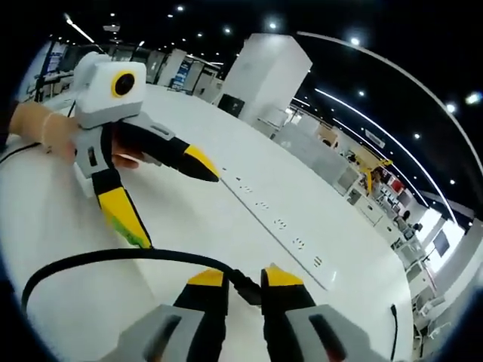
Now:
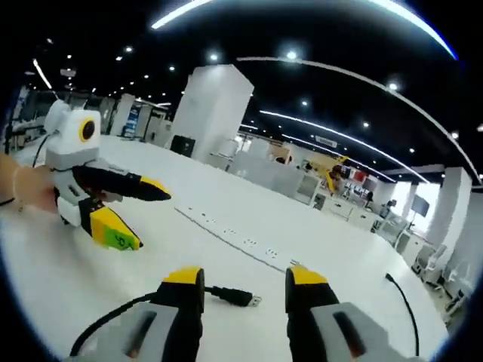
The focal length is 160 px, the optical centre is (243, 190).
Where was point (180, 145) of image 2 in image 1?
[228, 104]
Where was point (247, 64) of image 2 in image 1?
[308, 39]
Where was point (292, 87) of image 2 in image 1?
[351, 74]
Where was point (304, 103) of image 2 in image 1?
[361, 93]
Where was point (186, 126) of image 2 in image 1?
[237, 87]
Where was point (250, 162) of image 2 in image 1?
[296, 136]
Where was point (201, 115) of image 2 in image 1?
[254, 80]
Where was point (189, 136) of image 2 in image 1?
[239, 97]
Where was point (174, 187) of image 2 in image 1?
[215, 146]
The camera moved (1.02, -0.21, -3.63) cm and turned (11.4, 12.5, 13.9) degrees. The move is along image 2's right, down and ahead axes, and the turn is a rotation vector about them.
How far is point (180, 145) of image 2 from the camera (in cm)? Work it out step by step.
Match in image 1: (228, 104)
Lens distortion: too large to triangulate
Estimated depth ≈ 236.1 cm
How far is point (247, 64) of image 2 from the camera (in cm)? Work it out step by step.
Match in image 1: (308, 39)
Lens distortion: too large to triangulate
Estimated depth ≈ 255.9 cm
